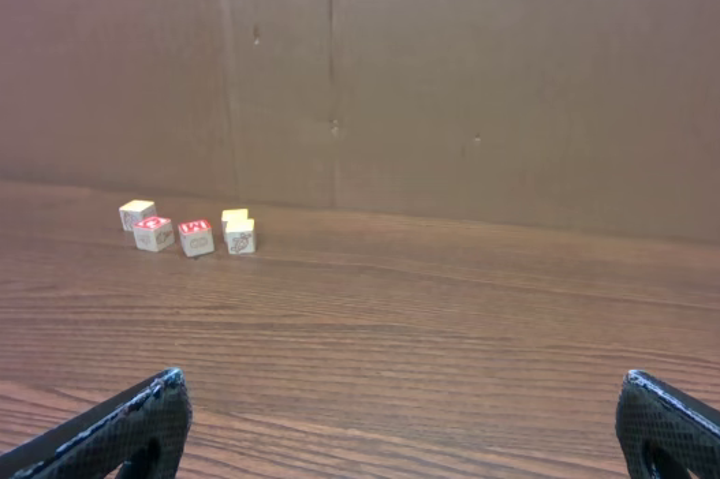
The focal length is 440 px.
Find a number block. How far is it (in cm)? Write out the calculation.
Position in the image: (153, 228)
Opposite edges: (136, 237), (172, 230)
Size in the image = √((172 − 136)² + (237 − 230)²) = 37 px
Real size ≈ 4.1 cm
Depth = focal length × real size / size in the image = 440 × 4.1 / 37 = 48.8 cm
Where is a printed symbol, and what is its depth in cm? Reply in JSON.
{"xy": [242, 240], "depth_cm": 51.1}
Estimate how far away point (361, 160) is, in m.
0.609
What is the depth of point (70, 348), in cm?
36.0
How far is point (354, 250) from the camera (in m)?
0.534
